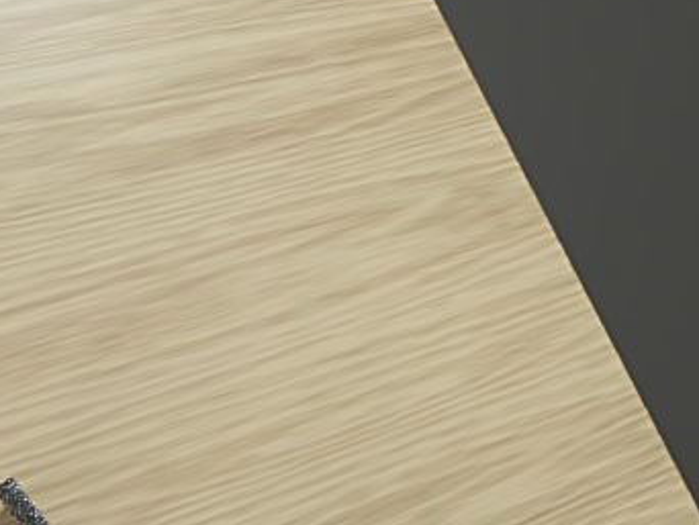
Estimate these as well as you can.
Question: Quick one: point (178, 481) nearer the lens than point (420, 248)?
Answer: yes

Question: Is point (111, 409) less than 38 cm out from the lens?
Answer: yes

Question: camera to point (97, 305) distance pls
Answer in cm. A rough figure will do.
Answer: 28 cm

Question: Estimate the true distance between point (97, 305) and point (622, 462). Answer in cm. A rough figure will do.
Answer: 16 cm

Question: Is point (681, 491) more distant from the camera than 66 cm?
Answer: no

